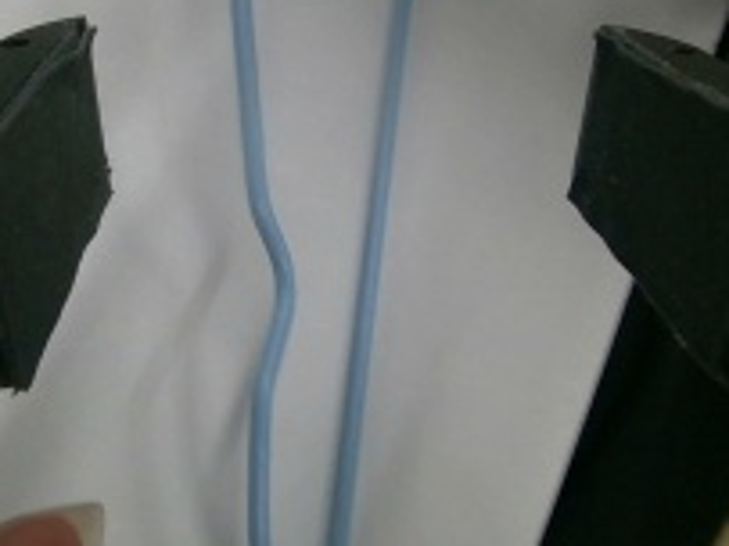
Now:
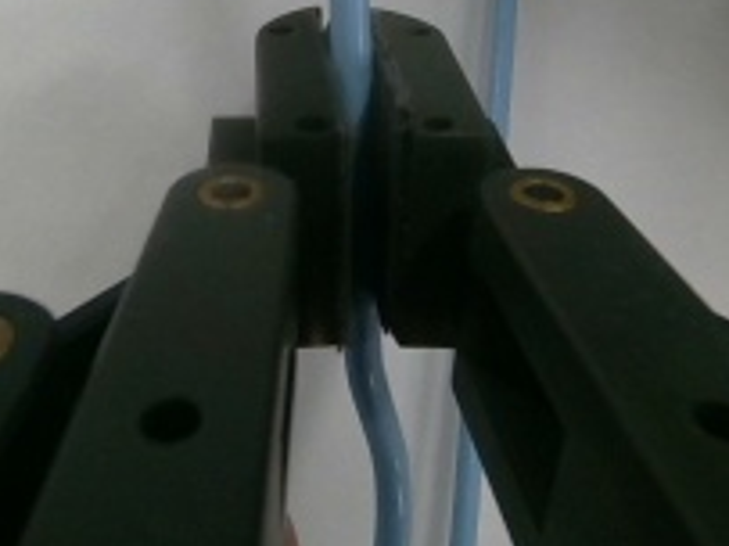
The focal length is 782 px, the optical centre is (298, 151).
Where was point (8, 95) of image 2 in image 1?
hidden
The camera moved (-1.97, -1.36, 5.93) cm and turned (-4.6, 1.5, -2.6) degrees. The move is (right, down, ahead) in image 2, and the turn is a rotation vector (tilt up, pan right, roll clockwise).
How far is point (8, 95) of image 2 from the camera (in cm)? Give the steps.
In image 1: hidden, so can't triangulate
Depth ≈ 11.0 cm
